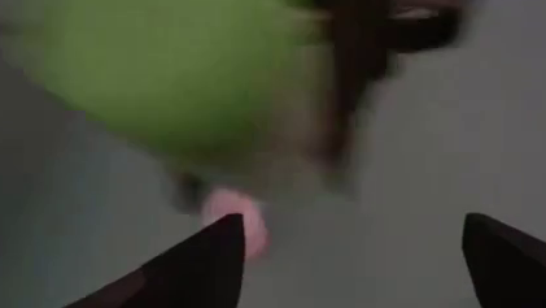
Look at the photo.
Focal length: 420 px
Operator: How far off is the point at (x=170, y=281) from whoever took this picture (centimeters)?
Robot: Depth: 7.2 centimeters.
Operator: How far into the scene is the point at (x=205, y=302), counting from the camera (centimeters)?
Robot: Approximately 8.1 centimeters.
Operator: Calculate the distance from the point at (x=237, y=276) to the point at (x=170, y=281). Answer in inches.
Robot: That's roughly 1.2 inches.
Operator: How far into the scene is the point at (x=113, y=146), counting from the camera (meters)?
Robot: Somewhere near 0.368 meters.
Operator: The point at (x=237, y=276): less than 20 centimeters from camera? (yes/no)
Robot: yes
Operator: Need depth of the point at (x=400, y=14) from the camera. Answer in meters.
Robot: Looks like 0.155 meters.
